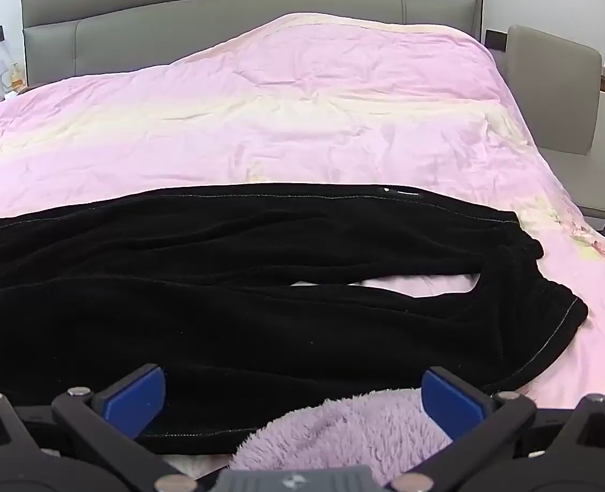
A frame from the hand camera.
* **distance from camera to the spot at (68, 83):** 109 centimeters
* **more remote of the spot at (123, 366) and the spot at (394, 259):** The spot at (394, 259)
* **measured distance the spot at (514, 145) to the spot at (342, 140):** 44 centimeters
* **range to the spot at (514, 145):** 85 centimeters
* **3D distance between the spot at (123, 366) and the spot at (94, 41):** 153 centimeters
